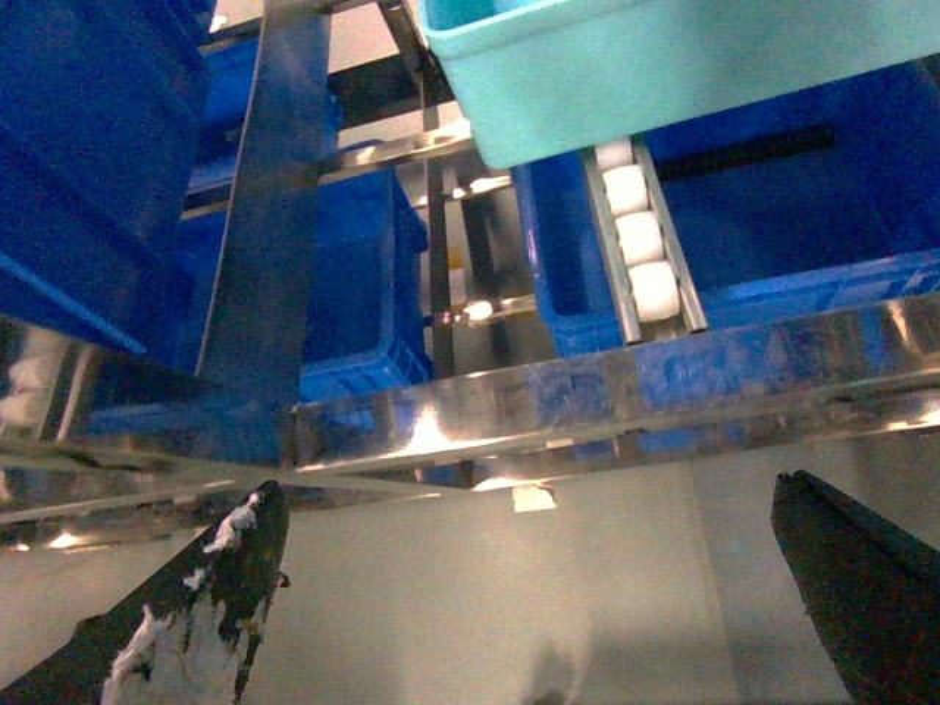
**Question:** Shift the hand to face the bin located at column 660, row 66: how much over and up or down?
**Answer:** Right by 8.2 cm and up by 4.9 cm

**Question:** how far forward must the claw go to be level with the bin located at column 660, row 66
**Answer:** Approximately 25.0 cm

